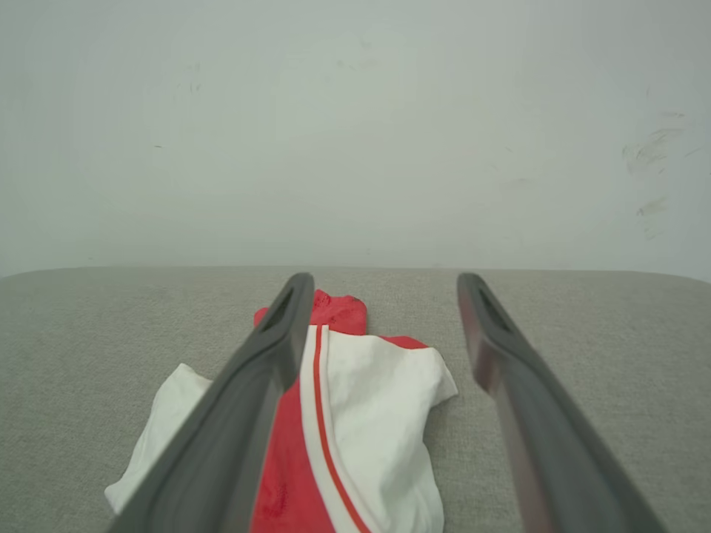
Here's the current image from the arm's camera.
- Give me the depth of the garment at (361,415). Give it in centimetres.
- 21.1 centimetres.
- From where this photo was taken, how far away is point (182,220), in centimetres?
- 74.5 centimetres.
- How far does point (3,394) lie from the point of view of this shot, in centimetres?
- 31.9 centimetres.
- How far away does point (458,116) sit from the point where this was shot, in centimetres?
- 55.2 centimetres.
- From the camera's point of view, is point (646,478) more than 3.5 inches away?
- Yes.
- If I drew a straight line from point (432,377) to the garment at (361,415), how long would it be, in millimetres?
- 55 millimetres.
